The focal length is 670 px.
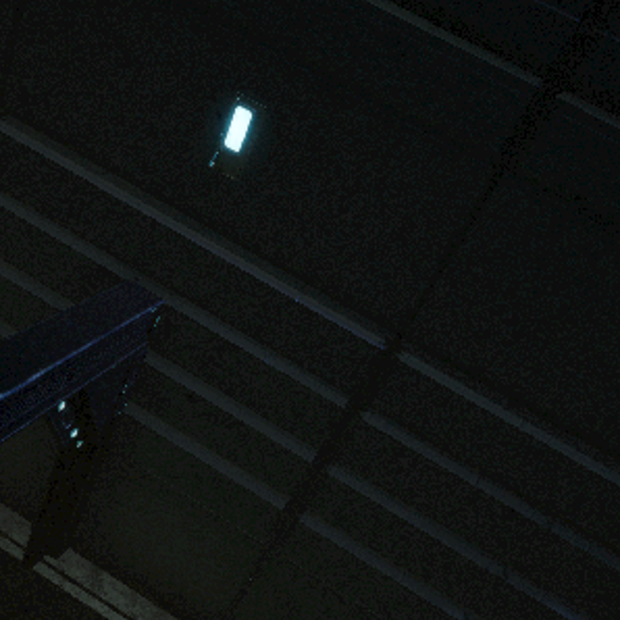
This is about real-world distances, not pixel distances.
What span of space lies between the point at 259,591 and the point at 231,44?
7597 millimetres

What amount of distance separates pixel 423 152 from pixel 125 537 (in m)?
7.37

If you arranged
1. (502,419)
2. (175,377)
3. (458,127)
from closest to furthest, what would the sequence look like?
(458,127), (502,419), (175,377)

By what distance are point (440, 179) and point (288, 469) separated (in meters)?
4.16

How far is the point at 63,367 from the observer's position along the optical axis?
6.63 meters

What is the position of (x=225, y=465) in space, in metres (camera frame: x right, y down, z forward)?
(-1.20, 2.20, 9.19)

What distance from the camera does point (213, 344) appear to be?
858 centimetres

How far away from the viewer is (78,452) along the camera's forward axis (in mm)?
9088

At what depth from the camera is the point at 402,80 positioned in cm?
708

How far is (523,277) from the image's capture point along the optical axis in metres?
7.51

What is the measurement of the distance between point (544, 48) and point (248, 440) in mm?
5652

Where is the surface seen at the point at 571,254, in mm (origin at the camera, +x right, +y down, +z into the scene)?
(2750, -557, 7318)

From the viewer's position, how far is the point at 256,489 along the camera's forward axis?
911 centimetres

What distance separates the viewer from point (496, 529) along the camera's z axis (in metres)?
8.23

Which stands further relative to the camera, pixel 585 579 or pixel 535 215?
pixel 585 579

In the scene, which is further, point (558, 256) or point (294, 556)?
point (294, 556)

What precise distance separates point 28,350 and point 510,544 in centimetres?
611

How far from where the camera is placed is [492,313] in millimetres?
7716

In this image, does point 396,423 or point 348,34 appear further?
point 396,423

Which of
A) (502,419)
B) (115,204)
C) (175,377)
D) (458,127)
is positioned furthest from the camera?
(175,377)

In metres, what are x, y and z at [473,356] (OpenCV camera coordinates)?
(1.89, 0.57, 7.92)

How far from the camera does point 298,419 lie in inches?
337

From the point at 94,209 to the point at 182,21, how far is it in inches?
97.9
